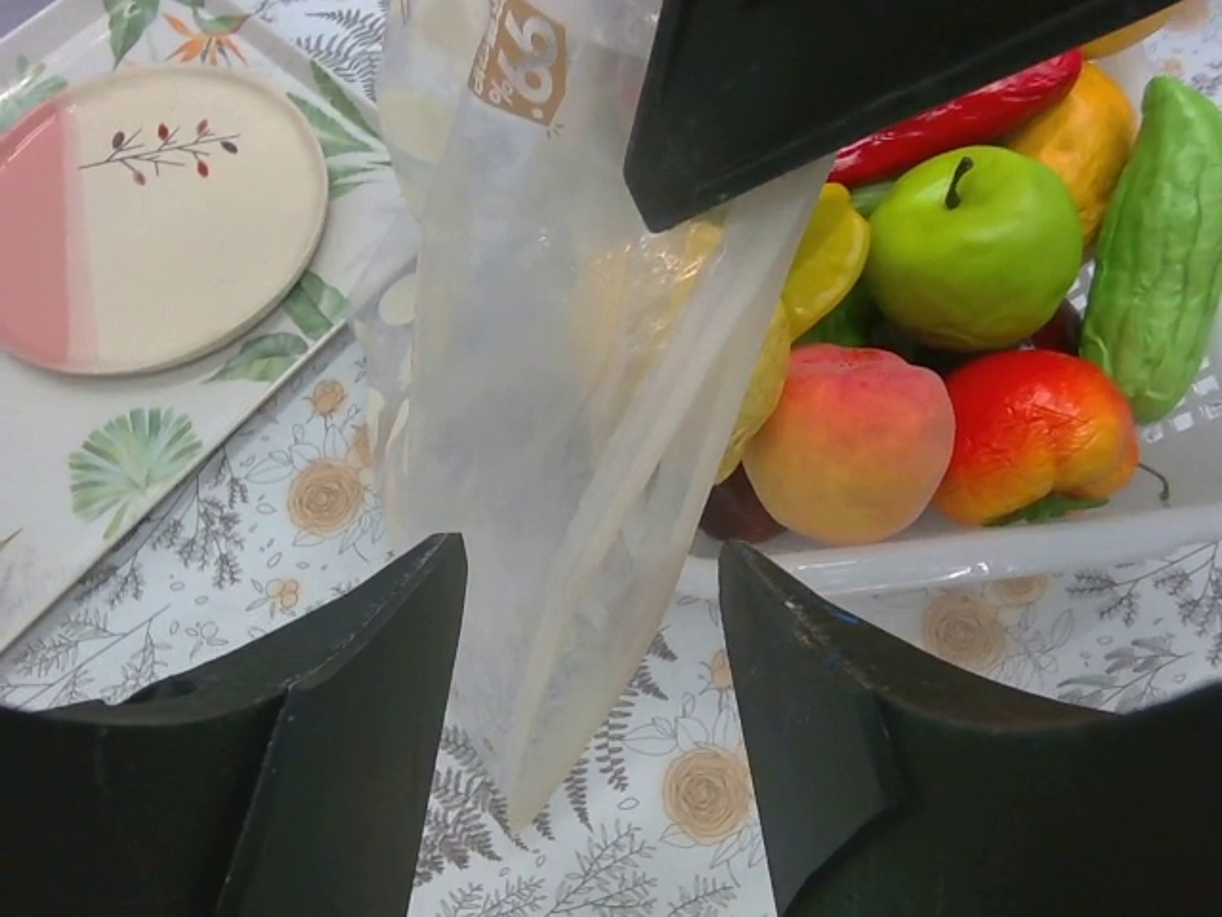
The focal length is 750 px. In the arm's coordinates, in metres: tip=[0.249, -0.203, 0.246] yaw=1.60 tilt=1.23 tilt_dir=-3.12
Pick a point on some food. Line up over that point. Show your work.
Food: at (850, 440)
Spot straight below the gripper: (586, 664)
Offset right in the picture ~ 0.089 m
Offset up in the picture ~ 0.059 m
Picture right, in the arm's axes = (cos(yaw), sin(yaw)) = (cos(1.60), sin(1.60)) = (-0.029, 1.000)
Picture up, in the arm's axes = (-sin(yaw), cos(yaw)) = (-1.000, -0.029)
Move = offset right * picture right + offset up * picture up = 0.089 * (-0.029, 1.000) + 0.059 * (-1.000, -0.029) = (-0.062, 0.087) m
Target = tip + move = (0.249, -0.203) + (-0.062, 0.087) = (0.187, -0.116) m
Length of the move = sqrt((-0.062)**2 + 0.087**2) = 0.107 m
Already lined up (within 0.02 m)? 0.107 >= 0.02, so no
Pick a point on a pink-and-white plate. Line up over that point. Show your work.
Pink-and-white plate: at (155, 213)
Spot straight below the gripper: (586, 664)
Offset right in the picture ~ -0.247 m
Offset up in the picture ~ 0.246 m
Picture right, in the arm's axes = (cos(yaw), sin(yaw)) = (cos(1.60), sin(1.60)) = (-0.029, 1.000)
Picture up, in the arm's axes = (-sin(yaw), cos(yaw)) = (-1.000, -0.029)
Move = offset right * picture right + offset up * picture up = -0.247 * (-0.029, 1.000) + 0.246 * (-1.000, -0.029) = (-0.239, -0.254) m
Target = tip + move = (0.249, -0.203) + (-0.239, -0.254) = (0.010, -0.457) m
Length of the move = sqrt((-0.239)**2 + (-0.254)**2) = 0.349 m
Already lined up (within 0.02 m)? 0.349 >= 0.02, so no
